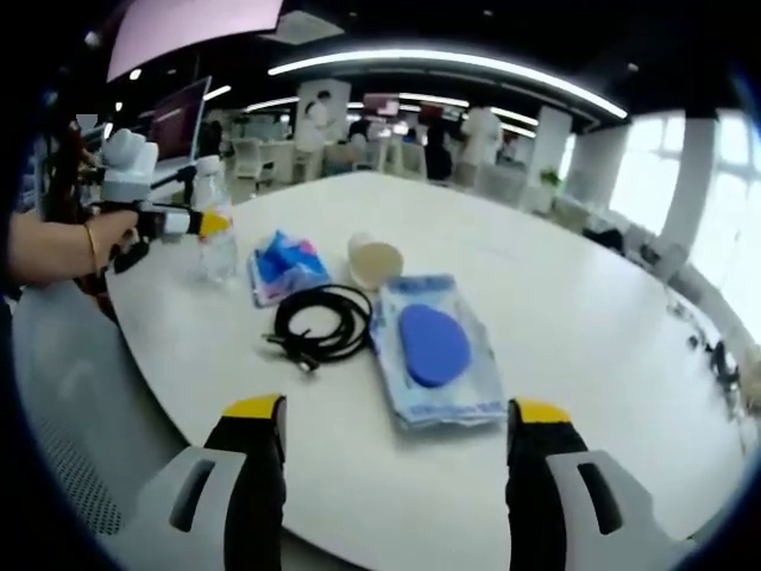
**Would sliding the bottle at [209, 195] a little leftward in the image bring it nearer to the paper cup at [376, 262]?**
no

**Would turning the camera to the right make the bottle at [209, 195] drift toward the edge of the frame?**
yes

